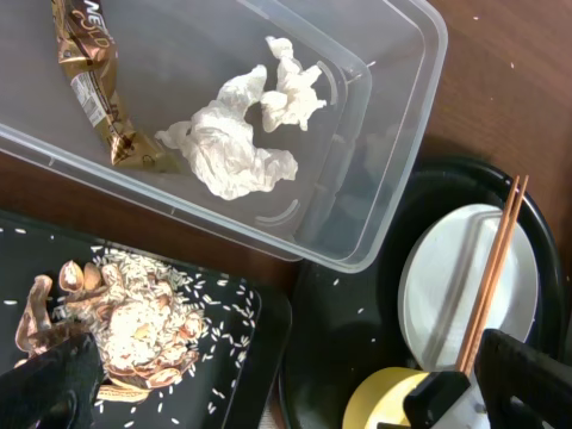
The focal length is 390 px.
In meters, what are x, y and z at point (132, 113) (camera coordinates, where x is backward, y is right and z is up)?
(-0.276, -0.109, 0.072)

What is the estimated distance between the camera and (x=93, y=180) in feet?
0.878

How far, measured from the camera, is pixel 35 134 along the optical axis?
25.5 cm

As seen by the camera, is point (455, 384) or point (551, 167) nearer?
point (455, 384)

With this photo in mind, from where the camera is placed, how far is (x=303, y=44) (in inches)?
12.80

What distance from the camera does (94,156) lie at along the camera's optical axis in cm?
26.8

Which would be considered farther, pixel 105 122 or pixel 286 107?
pixel 286 107

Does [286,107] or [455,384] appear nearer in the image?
[455,384]

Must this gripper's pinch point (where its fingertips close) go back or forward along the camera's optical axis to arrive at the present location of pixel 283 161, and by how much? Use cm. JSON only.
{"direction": "forward", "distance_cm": 18.4}

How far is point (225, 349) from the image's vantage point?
31.0cm

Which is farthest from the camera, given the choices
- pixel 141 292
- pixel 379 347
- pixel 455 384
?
pixel 379 347

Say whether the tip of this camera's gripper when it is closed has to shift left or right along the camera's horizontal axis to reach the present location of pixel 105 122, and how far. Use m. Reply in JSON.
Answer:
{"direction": "left", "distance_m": 0.113}

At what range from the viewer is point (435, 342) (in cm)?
39.2

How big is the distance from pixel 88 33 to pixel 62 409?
231mm

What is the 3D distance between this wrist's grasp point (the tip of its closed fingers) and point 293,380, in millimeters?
263

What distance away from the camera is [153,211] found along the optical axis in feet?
0.943

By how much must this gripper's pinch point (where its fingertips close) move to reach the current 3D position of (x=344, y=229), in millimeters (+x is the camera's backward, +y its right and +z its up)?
(-174, 41, 24)

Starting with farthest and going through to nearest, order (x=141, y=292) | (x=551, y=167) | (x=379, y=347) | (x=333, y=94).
(x=551, y=167)
(x=379, y=347)
(x=333, y=94)
(x=141, y=292)

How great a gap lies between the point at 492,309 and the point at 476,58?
0.905ft

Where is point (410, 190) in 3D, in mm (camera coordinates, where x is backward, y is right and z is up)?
(-378, 122, 24)

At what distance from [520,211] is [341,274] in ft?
0.762

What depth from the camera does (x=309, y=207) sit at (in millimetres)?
329

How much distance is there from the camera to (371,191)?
0.868 ft

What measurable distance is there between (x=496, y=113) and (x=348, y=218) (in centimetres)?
27.4

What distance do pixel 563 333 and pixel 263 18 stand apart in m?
0.487

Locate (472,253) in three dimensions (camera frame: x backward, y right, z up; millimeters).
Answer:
(-409, 199, -41)

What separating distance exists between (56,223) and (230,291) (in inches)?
5.24
